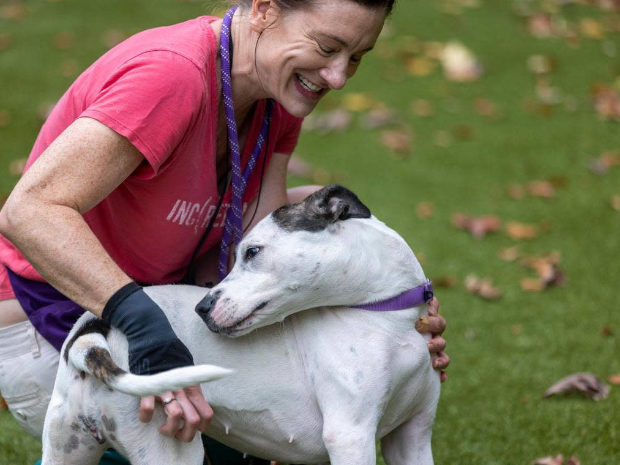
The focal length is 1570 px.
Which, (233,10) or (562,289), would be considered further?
(562,289)

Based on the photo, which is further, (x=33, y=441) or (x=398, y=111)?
(x=398, y=111)

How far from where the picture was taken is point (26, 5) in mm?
16567

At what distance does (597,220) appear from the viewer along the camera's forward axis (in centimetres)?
1028

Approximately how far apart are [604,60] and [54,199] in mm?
11949

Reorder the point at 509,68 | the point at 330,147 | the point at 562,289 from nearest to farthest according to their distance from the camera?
1. the point at 562,289
2. the point at 330,147
3. the point at 509,68

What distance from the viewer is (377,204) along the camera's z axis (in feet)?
34.9

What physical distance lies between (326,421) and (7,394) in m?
1.31

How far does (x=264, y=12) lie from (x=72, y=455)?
139 centimetres

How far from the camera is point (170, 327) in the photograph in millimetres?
3968

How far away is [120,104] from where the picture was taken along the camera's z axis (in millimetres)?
4015

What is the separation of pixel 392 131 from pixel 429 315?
8.28 m

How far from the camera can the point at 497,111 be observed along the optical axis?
528 inches

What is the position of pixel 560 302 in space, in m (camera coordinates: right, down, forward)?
(1.35, 0.38, 8.50)

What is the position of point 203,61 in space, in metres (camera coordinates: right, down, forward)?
(-0.30, -0.48, 4.44)

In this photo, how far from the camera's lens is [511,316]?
8.29 meters

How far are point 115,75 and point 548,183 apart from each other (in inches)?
292

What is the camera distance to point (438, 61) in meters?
15.1

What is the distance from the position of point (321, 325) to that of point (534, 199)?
6.75 metres

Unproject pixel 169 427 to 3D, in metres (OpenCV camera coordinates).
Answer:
(-0.35, 0.48, 3.90)

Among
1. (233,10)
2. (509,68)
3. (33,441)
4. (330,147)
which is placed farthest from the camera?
(509,68)

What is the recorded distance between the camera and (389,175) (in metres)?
11.6

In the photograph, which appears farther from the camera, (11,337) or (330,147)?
(330,147)
